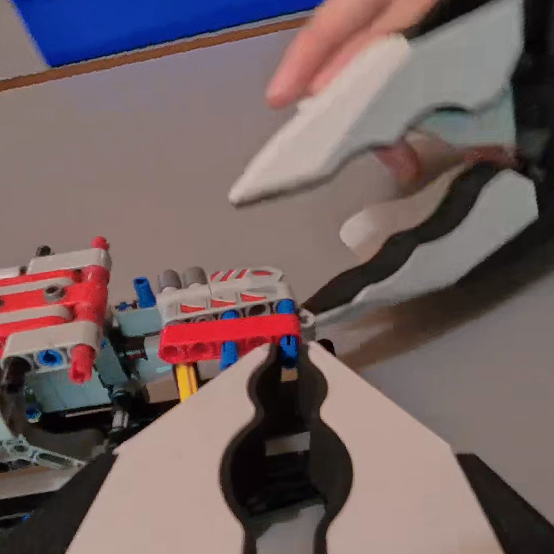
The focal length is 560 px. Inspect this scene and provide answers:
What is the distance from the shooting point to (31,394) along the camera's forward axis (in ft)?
0.517

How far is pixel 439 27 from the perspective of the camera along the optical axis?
17.7 cm

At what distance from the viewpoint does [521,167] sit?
21.7cm

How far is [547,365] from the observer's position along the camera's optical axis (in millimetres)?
212

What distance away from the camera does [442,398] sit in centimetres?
20.8

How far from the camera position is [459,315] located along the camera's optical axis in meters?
0.240

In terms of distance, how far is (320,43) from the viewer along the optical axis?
0.735 ft

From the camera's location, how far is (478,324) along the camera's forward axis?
9.20 inches

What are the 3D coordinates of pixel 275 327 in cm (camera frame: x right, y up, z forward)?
(0.0, -1.6, 15.1)

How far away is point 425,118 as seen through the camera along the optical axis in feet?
0.620
